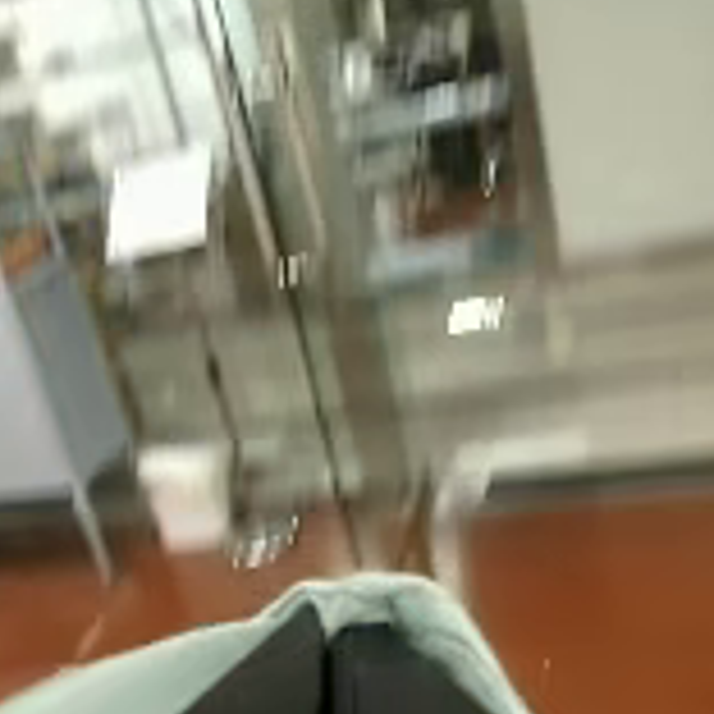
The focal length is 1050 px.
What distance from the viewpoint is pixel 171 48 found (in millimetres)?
2921

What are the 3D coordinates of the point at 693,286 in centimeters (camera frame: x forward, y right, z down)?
(306.8, 96.4, -20.2)

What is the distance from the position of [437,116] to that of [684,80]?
0.660 metres

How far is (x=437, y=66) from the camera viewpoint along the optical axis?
297.0 cm

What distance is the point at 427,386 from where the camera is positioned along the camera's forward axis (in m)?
3.267

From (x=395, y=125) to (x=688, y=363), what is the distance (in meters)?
1.108

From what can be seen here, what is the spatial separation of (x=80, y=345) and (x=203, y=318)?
1.251 feet

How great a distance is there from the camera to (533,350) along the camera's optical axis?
319.8cm

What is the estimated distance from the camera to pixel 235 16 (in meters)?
2.910

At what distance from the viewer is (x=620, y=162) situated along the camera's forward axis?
9.781ft

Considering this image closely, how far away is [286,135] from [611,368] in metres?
1.181

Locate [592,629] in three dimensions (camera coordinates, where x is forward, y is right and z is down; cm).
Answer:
(244.3, 55.2, 63.9)

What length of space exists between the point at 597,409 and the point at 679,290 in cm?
42.9

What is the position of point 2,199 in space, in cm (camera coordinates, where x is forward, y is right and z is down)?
(303.6, -102.4, -45.6)

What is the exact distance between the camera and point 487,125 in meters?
3.006

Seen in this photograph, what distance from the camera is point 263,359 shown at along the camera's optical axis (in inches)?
127.74

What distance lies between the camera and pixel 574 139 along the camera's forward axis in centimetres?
297.9

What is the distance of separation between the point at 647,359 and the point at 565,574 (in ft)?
2.655
